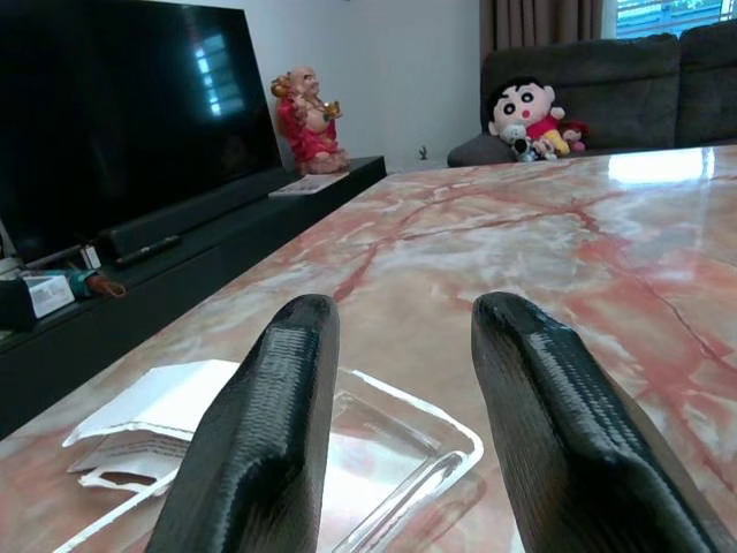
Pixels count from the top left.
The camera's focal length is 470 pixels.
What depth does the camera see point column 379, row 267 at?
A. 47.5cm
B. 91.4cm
A.
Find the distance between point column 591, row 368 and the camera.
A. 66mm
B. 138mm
A.
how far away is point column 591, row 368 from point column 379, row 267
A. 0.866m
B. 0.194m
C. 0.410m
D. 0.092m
C.
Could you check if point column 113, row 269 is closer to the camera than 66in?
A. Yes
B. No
A.
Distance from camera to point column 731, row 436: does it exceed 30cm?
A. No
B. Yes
A.
